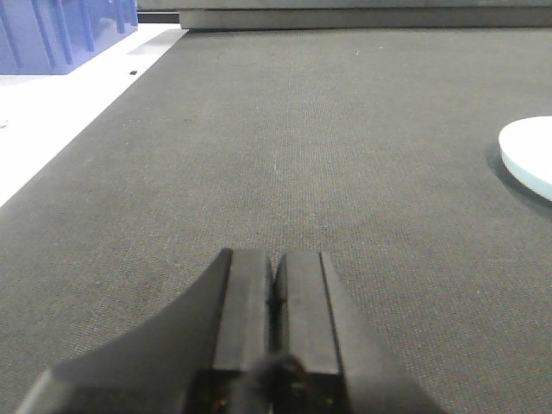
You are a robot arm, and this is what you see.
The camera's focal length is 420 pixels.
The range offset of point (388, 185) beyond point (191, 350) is 30.6 cm.
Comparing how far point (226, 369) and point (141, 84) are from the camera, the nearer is point (226, 369).
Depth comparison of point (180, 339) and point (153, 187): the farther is point (153, 187).
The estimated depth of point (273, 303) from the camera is 9.4 cm.
